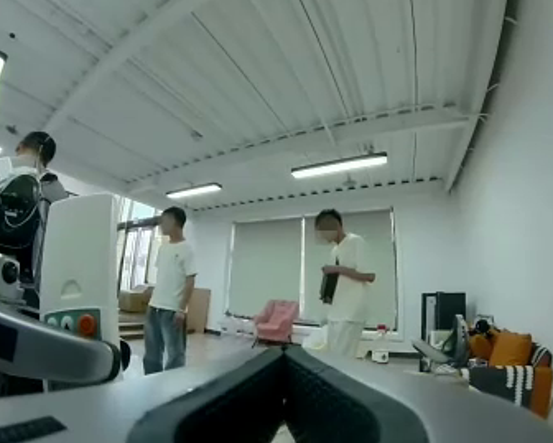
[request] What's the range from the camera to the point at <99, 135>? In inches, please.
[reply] About 121.3 in
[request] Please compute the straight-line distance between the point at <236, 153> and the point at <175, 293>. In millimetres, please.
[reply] About 2148 mm
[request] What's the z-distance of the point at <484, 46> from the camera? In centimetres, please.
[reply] About 135.0 cm
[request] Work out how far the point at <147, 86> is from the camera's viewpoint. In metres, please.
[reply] About 2.260 m
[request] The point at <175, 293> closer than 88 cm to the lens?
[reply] No
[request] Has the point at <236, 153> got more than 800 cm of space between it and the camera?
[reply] No
